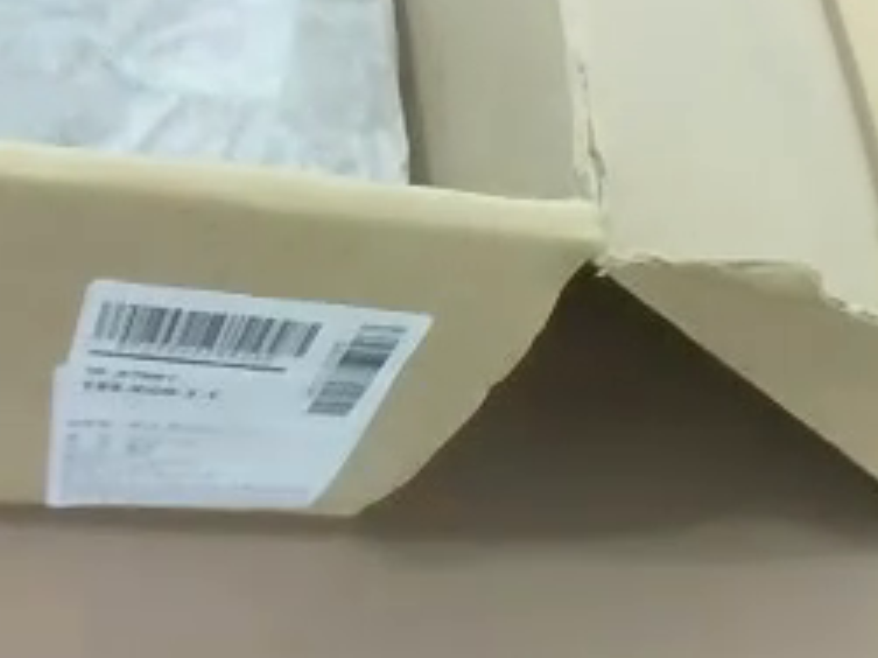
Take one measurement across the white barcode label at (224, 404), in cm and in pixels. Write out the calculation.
Real size ≈ 5.0 cm
Endpoints: (53, 391), (371, 416)
Apparent size = √((371 − 53)² + (416 − 391)²) = 319 px
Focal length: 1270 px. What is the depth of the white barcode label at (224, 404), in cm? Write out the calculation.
Depth = focal length × real size / apparent size = 1270 × 5.0 / 319 = 19.9 cm
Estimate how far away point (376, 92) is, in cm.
21.7
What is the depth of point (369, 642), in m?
0.261
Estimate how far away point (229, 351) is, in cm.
18.1
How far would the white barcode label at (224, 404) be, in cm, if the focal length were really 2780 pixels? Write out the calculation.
Depth = focal length × real size / apparent size = 2780 × 5.0 / 319 = 43.6 cm
